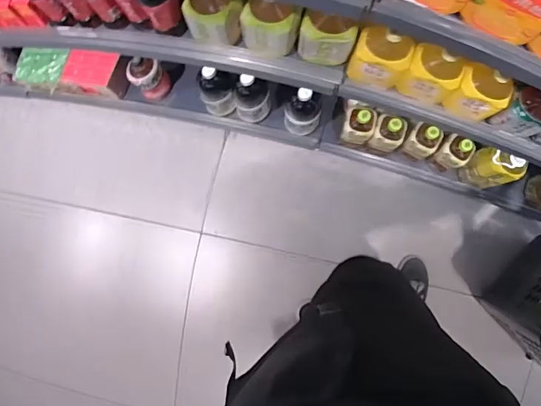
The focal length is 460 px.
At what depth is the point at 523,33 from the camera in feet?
1.561

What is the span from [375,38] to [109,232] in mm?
1083

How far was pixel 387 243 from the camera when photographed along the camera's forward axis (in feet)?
4.531

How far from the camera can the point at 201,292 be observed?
1.412 meters

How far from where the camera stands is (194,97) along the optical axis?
4.347ft

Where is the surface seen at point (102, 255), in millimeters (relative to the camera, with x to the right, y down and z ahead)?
(-585, 146, 1488)

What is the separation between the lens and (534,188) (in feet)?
4.038

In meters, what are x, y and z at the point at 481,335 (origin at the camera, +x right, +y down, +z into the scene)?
(0.818, 0.509, 1.583)

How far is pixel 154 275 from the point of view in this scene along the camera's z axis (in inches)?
57.10

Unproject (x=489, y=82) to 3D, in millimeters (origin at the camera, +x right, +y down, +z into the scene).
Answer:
(380, -240, 752)

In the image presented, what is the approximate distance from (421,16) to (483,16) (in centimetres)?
8.2

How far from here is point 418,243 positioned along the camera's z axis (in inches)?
54.32

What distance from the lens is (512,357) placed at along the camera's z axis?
1452mm

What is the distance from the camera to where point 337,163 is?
4.503 ft

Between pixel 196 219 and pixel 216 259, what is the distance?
14.1cm
